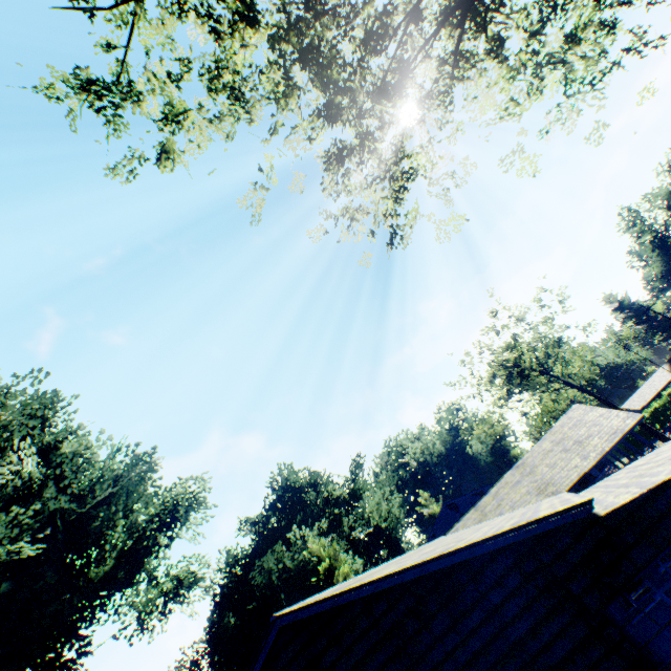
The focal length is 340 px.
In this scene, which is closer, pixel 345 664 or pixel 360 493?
pixel 345 664

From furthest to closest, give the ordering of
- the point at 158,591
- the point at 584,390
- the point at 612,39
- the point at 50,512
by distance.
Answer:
the point at 584,390 > the point at 158,591 > the point at 50,512 > the point at 612,39

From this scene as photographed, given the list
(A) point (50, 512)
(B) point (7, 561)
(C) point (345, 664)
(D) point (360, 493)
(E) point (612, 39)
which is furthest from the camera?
(D) point (360, 493)

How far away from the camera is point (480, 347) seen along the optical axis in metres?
43.2

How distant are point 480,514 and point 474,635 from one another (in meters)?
13.7

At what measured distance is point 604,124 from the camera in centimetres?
976

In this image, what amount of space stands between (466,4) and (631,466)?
50.8ft

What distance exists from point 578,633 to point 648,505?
7.77ft

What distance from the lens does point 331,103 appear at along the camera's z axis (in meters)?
9.23

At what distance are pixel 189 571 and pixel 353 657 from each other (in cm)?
2808

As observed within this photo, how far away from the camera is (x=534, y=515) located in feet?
21.7

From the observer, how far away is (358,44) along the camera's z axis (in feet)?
32.8

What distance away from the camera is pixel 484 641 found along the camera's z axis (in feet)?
19.4

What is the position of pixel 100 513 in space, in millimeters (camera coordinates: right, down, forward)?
(-18043, 13623, 25719)

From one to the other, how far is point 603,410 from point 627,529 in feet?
43.6

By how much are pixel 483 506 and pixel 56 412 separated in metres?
31.6

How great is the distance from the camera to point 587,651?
17.3 feet

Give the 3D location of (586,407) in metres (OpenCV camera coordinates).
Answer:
(13.03, 3.73, 17.41)

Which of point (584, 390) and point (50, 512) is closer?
point (50, 512)

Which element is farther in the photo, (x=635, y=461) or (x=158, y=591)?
(x=158, y=591)

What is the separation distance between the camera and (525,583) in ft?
19.5

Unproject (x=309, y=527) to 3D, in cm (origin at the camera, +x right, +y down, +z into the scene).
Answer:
(-333, 2496, 4353)

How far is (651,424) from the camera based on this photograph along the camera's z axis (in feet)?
168
